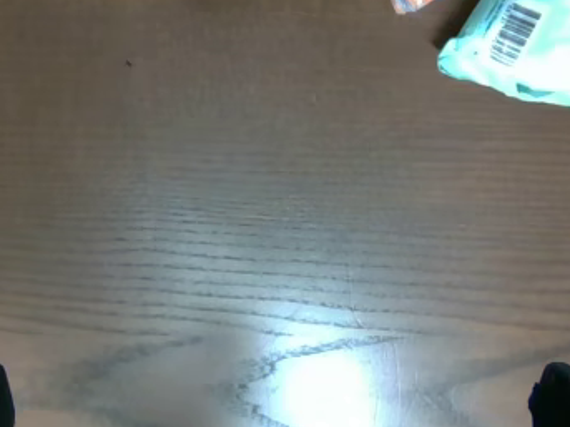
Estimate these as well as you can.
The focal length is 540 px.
what's the real distance the surface at (162, 235) to the surface at (102, 145) The Euclidean distance from the surface at (162, 235) to the surface at (102, 145) measures 5 centimeters.
Give me the range from the camera to the surface at (162, 235). From where the picture was taken, the surface at (162, 235) is about 27 centimeters away.
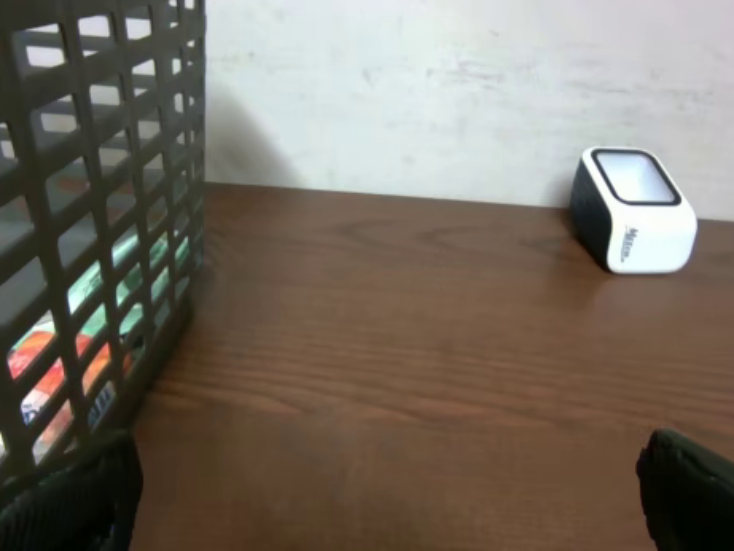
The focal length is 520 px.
what's the real distance the surface at (580, 102) to the surface at (230, 539) The Euclidean distance from the surface at (580, 102) to the surface at (230, 539) measures 52 centimeters.
Give me the range from the camera to the surface at (492, 91). From where the picture was taken, the surface at (492, 91) is about 55 centimeters away.
